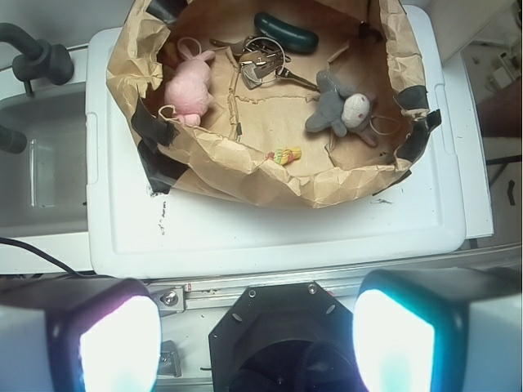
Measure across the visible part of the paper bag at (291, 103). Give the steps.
Physical size ≈ 23.9 cm
Endpoints: (117, 103), (426, 103)
Apparent size = 426 - 117 = 309 px
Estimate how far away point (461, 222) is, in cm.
28.8
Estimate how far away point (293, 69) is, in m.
0.304
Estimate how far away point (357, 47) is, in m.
0.296
